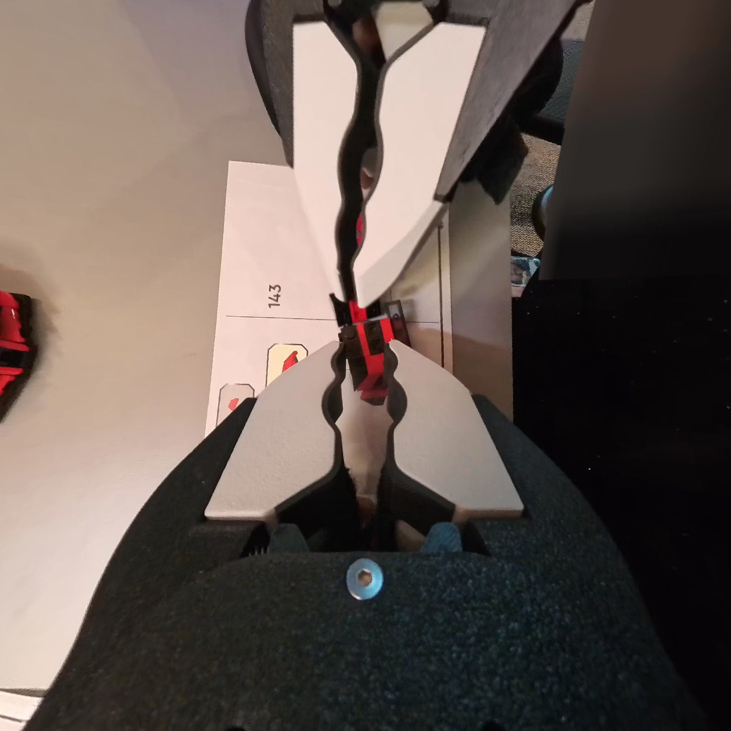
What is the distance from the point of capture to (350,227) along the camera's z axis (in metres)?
0.129

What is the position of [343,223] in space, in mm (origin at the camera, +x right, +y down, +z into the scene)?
(-9, -57, 124)

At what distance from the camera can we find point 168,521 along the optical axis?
6.2cm

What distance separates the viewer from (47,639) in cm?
13.4

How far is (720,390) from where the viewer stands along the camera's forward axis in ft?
0.506

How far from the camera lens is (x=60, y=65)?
0.176 metres

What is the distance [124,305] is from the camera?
6.27 inches

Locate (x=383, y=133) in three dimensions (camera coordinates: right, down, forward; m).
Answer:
(0.006, -0.076, 0.101)

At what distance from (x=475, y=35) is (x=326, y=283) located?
110 mm

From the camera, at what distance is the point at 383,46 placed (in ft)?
0.352

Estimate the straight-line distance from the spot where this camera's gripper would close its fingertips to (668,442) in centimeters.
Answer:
17.0

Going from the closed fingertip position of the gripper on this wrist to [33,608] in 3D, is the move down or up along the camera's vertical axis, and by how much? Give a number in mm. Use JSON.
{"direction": "down", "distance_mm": 116}

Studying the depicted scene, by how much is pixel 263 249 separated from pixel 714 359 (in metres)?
0.247

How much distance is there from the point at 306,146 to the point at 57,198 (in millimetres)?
152

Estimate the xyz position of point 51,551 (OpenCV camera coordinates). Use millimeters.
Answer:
(-143, 85, 140)

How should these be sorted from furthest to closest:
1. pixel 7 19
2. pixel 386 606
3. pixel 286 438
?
pixel 7 19
pixel 286 438
pixel 386 606

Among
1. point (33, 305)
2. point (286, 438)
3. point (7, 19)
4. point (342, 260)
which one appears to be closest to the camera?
point (286, 438)

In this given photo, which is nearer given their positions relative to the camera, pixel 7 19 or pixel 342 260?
pixel 342 260

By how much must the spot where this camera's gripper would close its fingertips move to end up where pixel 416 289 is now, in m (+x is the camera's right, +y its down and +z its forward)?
(0.029, -0.034, 0.029)

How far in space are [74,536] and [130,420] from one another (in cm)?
5.6

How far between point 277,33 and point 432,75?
58mm

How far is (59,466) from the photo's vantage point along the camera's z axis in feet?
0.476

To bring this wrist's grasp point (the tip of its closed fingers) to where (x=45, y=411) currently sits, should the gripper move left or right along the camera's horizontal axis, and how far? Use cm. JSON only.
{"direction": "left", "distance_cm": 15.4}

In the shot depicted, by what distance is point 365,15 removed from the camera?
104mm

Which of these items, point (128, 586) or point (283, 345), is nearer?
point (128, 586)

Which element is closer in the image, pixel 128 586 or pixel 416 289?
pixel 128 586
